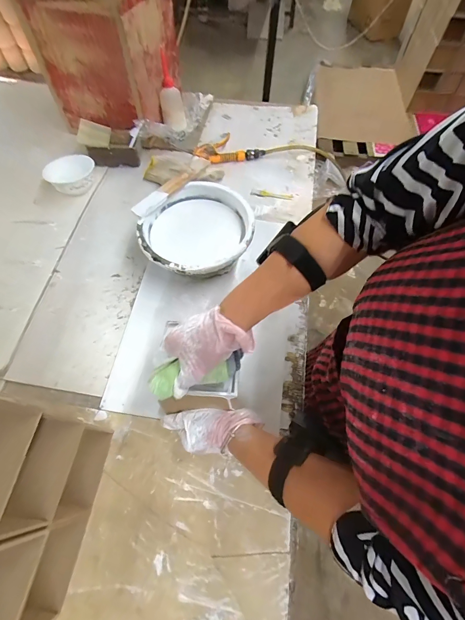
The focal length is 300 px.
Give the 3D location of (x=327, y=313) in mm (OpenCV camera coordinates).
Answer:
(415, 16, 1327)

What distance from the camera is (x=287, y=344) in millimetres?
567

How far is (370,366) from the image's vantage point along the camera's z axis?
0.250 metres

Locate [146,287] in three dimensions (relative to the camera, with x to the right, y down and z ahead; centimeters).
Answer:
(-17.3, -4.6, 61.4)

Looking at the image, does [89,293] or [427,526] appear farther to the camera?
[89,293]

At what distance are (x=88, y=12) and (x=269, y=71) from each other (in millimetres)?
1005

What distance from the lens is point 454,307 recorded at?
0.193 metres

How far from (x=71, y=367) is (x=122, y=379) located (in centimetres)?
10.6

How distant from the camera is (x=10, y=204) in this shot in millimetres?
707

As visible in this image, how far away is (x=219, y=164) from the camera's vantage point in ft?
2.605

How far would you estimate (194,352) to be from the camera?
347 millimetres

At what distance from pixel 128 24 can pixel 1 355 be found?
692 millimetres

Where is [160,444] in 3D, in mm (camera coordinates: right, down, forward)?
(-114, 214, 482)

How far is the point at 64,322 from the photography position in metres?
0.582

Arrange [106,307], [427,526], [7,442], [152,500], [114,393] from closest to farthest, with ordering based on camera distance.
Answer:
[427,526], [7,442], [152,500], [114,393], [106,307]

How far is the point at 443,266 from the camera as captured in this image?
0.212m

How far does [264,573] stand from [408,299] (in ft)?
1.364

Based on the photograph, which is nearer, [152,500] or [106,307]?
[152,500]

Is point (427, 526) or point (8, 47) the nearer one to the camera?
point (427, 526)

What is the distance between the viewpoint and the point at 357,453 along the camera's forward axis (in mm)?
251

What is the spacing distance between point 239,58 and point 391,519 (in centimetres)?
278.2

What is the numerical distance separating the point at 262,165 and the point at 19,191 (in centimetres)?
59.3

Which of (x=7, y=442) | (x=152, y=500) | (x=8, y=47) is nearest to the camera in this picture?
(x=7, y=442)
